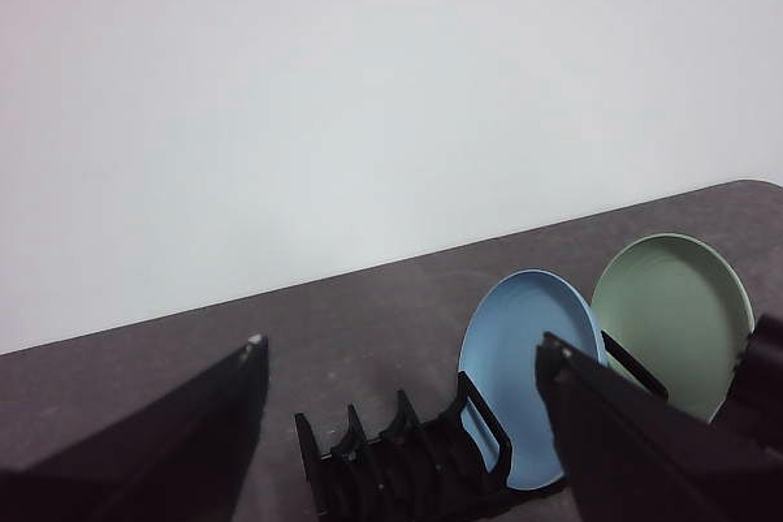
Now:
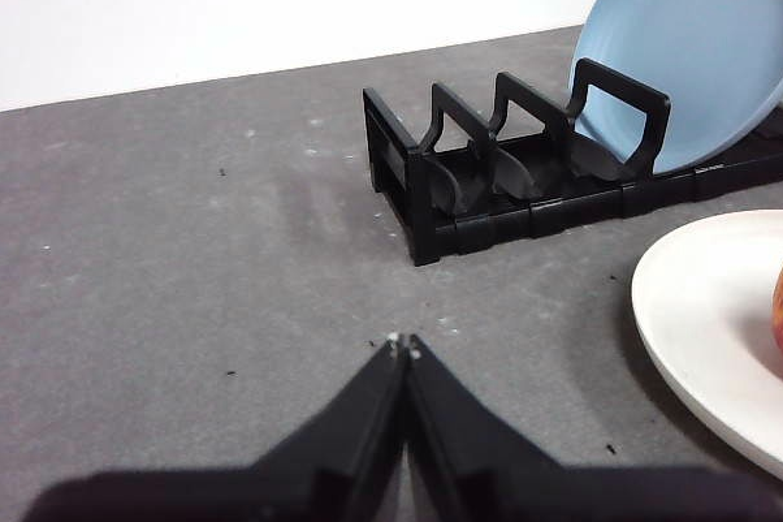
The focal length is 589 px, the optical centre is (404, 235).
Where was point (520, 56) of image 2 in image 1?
[440, 285]
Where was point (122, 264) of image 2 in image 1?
out of view
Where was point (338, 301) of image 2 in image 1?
out of view
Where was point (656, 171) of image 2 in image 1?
[509, 485]
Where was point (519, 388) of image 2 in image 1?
out of view
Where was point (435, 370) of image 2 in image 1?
on the gripper
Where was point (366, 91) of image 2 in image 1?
[297, 417]
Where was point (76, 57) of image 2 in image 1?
[64, 308]
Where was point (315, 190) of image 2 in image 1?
[260, 478]
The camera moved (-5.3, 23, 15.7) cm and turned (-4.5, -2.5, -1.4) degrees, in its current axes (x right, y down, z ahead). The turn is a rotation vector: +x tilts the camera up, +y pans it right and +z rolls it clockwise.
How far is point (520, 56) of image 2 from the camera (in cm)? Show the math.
Same point in image 1: (440, 285)
Lens distortion: small
With the camera's turn undone = (440, 285) rotated by (4.5, 2.5, 1.4) degrees = (465, 240)
Disparity in y = 240 - 56 = 184 px
Pixels from centre = 240 - 235 = 5 px
Depth = (focal length × move down - pixels from centre × move ahead) / disparity = (589 × 23 - 5 × 15.7) / 184 = (13547 - 78.5) / 184 = 13468.5 / 184 = 73.2 cm
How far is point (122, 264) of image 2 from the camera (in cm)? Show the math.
Same point in image 1: out of view, so can't triangulate
Depth ≈ 39.0 cm
